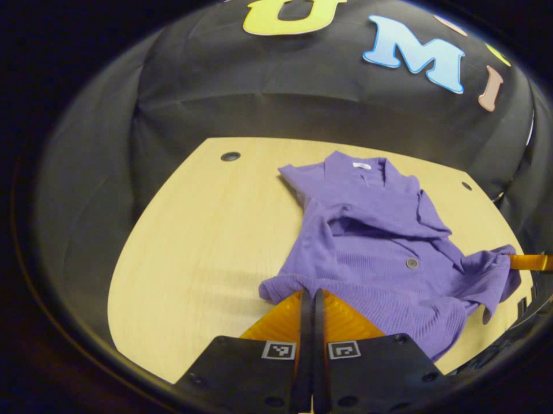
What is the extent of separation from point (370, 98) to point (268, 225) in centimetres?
53.7

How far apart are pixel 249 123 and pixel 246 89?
139 mm

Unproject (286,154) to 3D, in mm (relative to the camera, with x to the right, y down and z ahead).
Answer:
(23, -172, 511)

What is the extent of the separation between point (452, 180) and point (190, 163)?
90.6 centimetres

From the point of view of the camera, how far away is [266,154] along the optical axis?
20.08 inches

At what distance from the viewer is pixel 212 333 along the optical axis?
170 mm

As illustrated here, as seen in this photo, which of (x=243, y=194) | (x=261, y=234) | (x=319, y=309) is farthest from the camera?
(x=243, y=194)

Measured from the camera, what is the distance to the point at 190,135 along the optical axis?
0.65m

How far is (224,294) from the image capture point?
0.706 feet

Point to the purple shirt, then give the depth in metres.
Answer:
(372,230), 0.270 metres

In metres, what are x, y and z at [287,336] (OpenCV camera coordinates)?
(0.001, 0.078, 0.076)

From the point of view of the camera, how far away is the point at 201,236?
29.1 cm

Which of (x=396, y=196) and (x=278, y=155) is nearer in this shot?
(x=396, y=196)

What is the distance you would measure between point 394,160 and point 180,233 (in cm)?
65.4

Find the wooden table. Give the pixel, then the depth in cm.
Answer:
(196, 230), 30.2 cm

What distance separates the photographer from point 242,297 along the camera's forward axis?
0.21m

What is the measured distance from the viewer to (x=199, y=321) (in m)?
0.18

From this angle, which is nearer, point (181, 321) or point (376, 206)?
point (181, 321)

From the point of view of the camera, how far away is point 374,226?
24.9 centimetres
